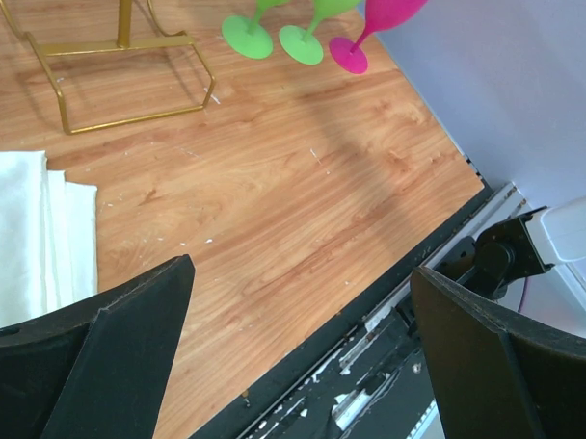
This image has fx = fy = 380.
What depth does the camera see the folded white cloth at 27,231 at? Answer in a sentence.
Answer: From where the picture was taken, the folded white cloth at 27,231 is about 0.290 m away.
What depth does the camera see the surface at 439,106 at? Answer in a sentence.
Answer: From where the picture was taken, the surface at 439,106 is about 0.725 m away.
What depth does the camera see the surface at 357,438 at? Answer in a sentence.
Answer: From where the picture was taken, the surface at 357,438 is about 0.360 m away.
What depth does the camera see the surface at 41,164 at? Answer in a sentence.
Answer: From where the picture was taken, the surface at 41,164 is about 0.318 m away.
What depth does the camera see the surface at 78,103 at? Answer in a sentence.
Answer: From where the picture was taken, the surface at 78,103 is about 0.377 m away.
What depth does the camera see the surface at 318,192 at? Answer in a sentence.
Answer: From where the picture was taken, the surface at 318,192 is about 0.469 m away.
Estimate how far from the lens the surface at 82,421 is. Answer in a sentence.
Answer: In this image, the depth of the surface at 82,421 is roughly 0.079 m.
